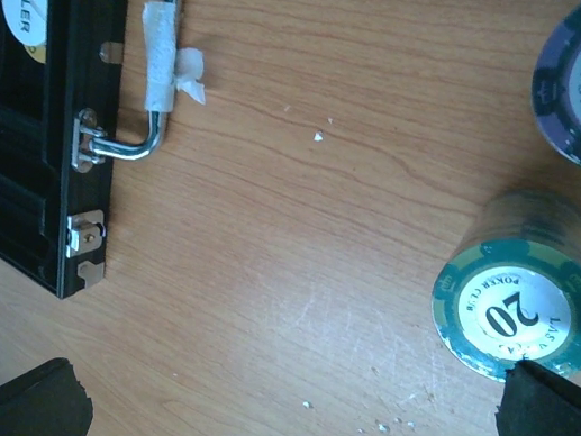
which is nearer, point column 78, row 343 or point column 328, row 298 point column 328, row 298
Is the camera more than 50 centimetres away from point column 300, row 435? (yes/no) no
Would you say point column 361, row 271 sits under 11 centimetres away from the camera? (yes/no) no
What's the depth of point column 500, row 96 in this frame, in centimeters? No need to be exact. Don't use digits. sixteen centimetres
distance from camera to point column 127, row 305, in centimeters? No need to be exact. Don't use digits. twenty-nine centimetres
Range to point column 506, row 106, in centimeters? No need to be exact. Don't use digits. sixteen centimetres
